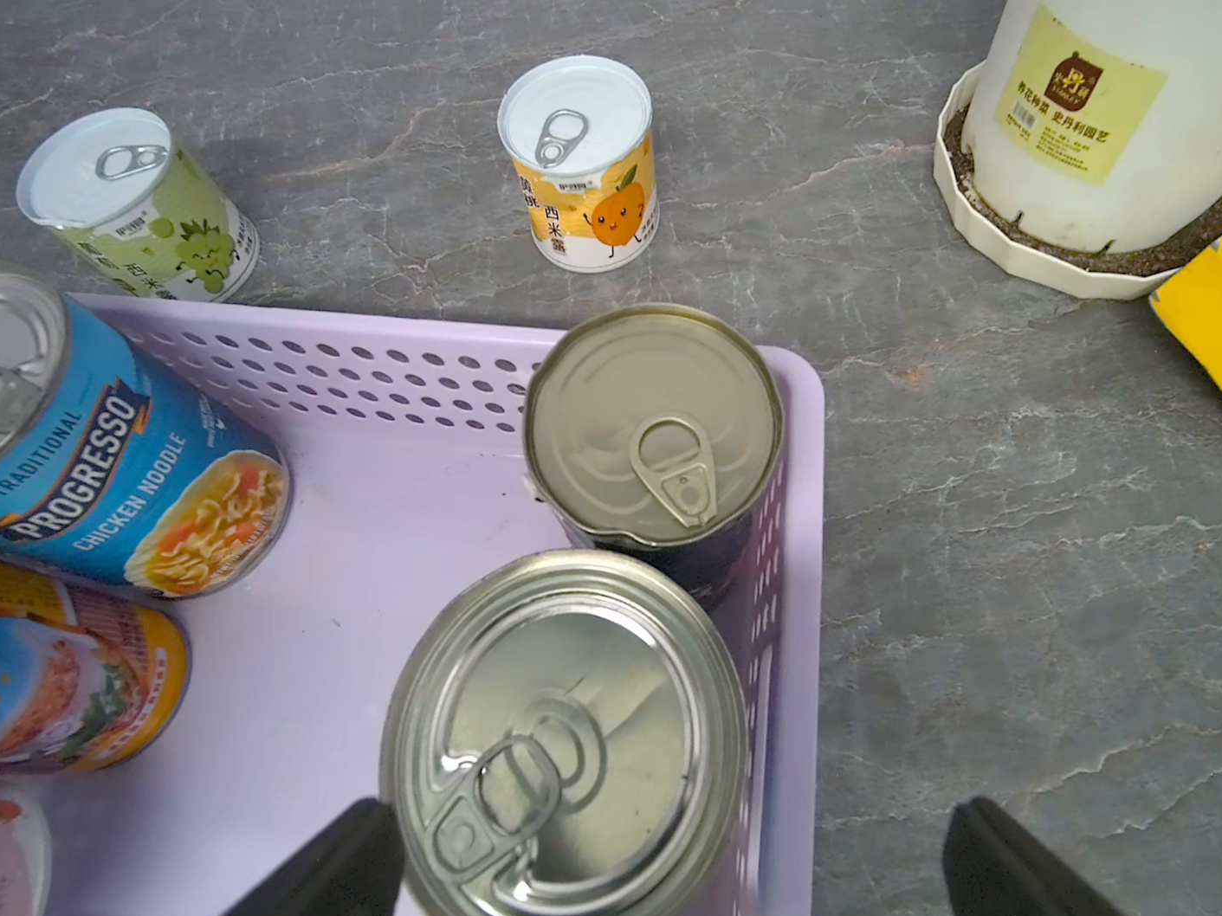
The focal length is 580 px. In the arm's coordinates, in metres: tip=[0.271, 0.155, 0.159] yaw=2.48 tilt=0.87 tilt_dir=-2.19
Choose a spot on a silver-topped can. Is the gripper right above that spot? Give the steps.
Silver-topped can: at (565, 760)
Going straight down, the gripper lands at: (679, 820)
Offset right in the image ≈ -0.026 m
Offset up in the image ≈ 0.011 m
Image right, in the arm's axes = (cos(yaw), sin(yaw)) = (cos(2.48), sin(2.48)) = (-0.789, 0.614)
Image up, in the arm's axes = (-sin(yaw), cos(yaw)) = (-0.614, -0.789)
Move = offset right × image right + offset up × image up = -0.026 × (-0.789, 0.614) + 0.011 × (-0.614, -0.789) = (0.014, -0.025) m
Goal = tip + move = (0.271, 0.155) + (0.014, -0.025) = (0.285, 0.130) m
Length of the move = √(0.014² + (-0.025)²) = 0.029 m
Lined up (within 0.02 m)? 0.029 ≥ 0.02, so no
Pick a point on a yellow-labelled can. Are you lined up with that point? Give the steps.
Yellow-labelled can: at (582, 162)
Going straight down, the gripper lands at: (679, 820)
Offset right in the image ≈ -0.045 m
Offset up in the image ≈ 0.251 m
Image right, in the arm's axes = (cos(yaw), sin(yaw)) = (cos(2.48), sin(2.48)) = (-0.789, 0.614)
Image up, in the arm's axes = (-sin(yaw), cos(yaw)) = (-0.614, -0.789)
Move = offset right × image right + offset up × image up = -0.045 × (-0.789, 0.614) + 0.251 × (-0.614, -0.789) = (-0.119, -0.226) m
Goal = tip + move = (0.271, 0.155) + (-0.119, -0.226) = (0.152, -0.071) m
Length of the move = √((-0.119)² + (-0.226)²) = 0.255 m
Lined up (within 0.02 m)? 0.255 ≥ 0.02, so no
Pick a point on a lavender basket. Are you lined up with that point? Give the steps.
Lavender basket: at (389, 538)
Going straight down, the gripper lands at: (679, 820)
Offset right in the image ≈ -0.140 m
Offset up in the image ≈ 0.103 m
Image right, in the arm's axes = (cos(yaw), sin(yaw)) = (cos(2.48), sin(2.48)) = (-0.789, 0.614)
Image up, in the arm's axes = (-sin(yaw), cos(yaw)) = (-0.614, -0.789)
Move = offset right × image right + offset up × image up = -0.140 × (-0.789, 0.614) + 0.103 × (-0.614, -0.789) = (0.047, -0.167) m
Goal = tip + move = (0.271, 0.155) + (0.047, -0.167) = (0.318, -0.012) m
Length of the move = √(0.047² + (-0.167)²) = 0.173 m
Lined up (within 0.02 m)? 0.173 ≥ 0.02, so no
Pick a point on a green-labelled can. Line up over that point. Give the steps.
Green-labelled can: at (139, 207)
Going straight down, the gripper lands at: (679, 820)
Offset right in the image ≈ -0.261 m
Offset up in the image ≈ 0.241 m
Image right, in the arm's axes = (cos(yaw), sin(yaw)) = (cos(2.48), sin(2.48)) = (-0.789, 0.614)
Image up, in the arm's axes = (-sin(yaw), cos(yaw)) = (-0.614, -0.789)
Move = offset right × image right + offset up × image up = -0.261 × (-0.789, 0.614) + 0.241 × (-0.614, -0.789) = (0.058, -0.350) m
Goal = tip + move = (0.271, 0.155) + (0.058, -0.350) = (0.329, -0.195) m
Length of the move = √(0.058² + (-0.350)²) = 0.355 m
Lined up to begin with (within 0.02 m)? 0.355 ≥ 0.02, so no
